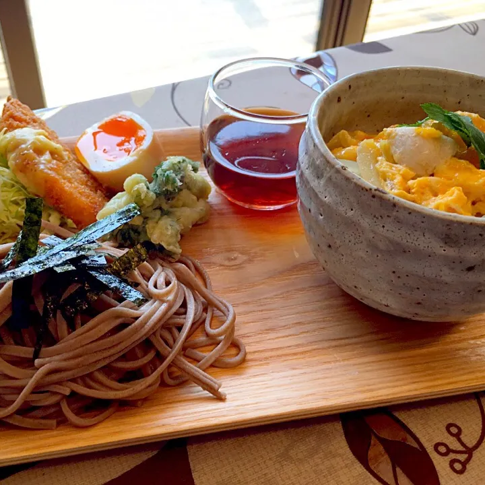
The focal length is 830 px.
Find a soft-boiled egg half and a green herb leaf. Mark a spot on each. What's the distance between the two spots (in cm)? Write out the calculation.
Soft-boiled egg half: at (119, 149), depth ≈ 46.7 cm
Green herb leaf: at (467, 134), depth ≈ 36.7 cm
Difference across the image ≈ 16.3 cm
Depth difference = 46.7 - 36.7 = 10.0 cm
Total distance = √(difference across the image² + depth difference²) = √(16.3² + 10.0²) = 19.1 cm
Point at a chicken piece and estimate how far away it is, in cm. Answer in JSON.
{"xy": [48, 165], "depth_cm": 44.7}
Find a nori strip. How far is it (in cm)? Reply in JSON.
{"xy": [64, 246], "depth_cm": 37.4}
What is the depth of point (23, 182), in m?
0.450
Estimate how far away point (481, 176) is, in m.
0.356
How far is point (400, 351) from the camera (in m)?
0.376
